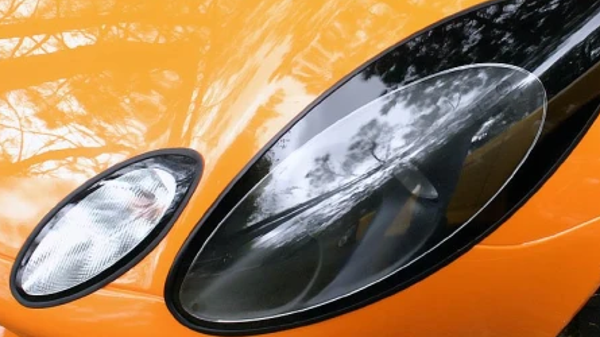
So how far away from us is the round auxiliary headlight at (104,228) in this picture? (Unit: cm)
It's roughly 107.4 centimeters from the lens.
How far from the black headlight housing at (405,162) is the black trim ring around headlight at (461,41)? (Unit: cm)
It comes to 10.8 centimeters.
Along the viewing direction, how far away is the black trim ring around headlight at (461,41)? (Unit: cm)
Depth: 108.9 centimeters.
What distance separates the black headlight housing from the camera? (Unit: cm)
About 107.6 centimeters.
